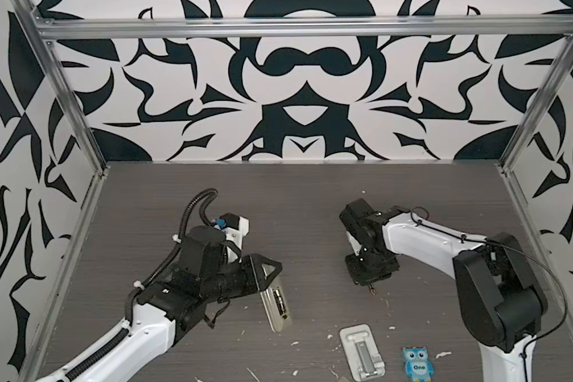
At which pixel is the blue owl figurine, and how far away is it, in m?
(418, 366), 0.852 m
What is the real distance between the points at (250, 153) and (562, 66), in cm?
81.1
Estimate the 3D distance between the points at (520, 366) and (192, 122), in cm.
93.4
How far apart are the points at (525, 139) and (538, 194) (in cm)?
15.5
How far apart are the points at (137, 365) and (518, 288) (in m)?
0.501
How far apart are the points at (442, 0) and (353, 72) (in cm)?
24.5
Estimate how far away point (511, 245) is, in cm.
57.0
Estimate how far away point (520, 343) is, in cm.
57.0
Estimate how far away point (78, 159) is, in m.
1.192
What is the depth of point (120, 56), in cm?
102.4
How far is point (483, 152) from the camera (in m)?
1.254
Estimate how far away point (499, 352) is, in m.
0.569
